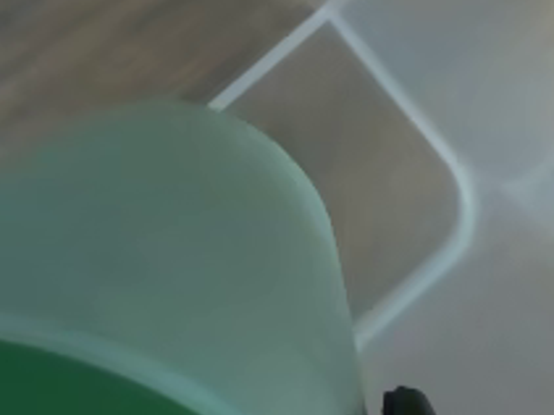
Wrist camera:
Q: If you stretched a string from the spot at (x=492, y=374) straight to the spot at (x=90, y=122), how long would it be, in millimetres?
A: 134 millimetres.
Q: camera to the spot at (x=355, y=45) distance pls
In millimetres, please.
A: 227 millimetres.
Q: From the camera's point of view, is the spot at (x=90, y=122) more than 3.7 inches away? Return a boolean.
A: True
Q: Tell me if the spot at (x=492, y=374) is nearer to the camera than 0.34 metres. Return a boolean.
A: True
